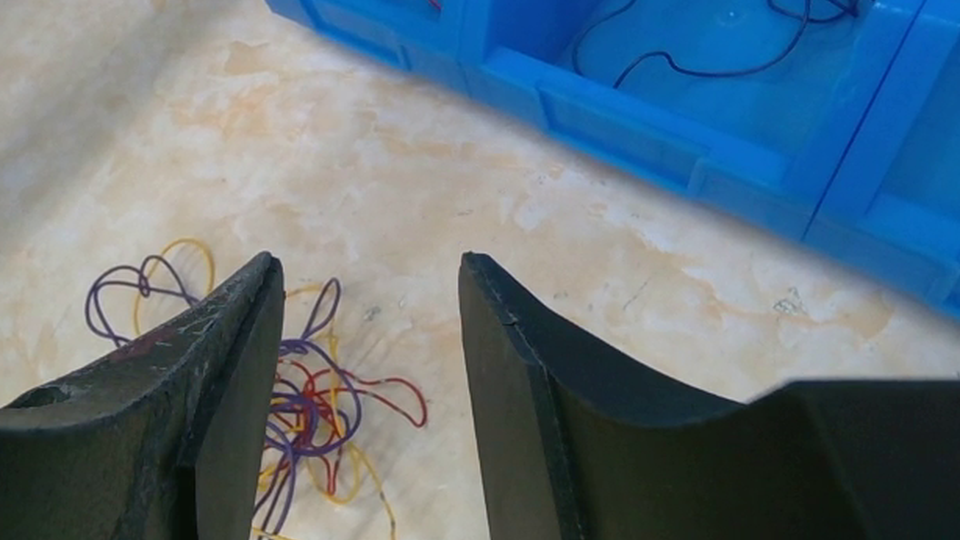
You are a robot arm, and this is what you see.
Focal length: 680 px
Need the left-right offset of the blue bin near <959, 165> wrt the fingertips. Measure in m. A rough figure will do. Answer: right: 0.23 m
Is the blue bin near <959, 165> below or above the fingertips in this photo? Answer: above
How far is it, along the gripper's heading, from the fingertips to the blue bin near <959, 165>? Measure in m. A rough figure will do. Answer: 0.09 m
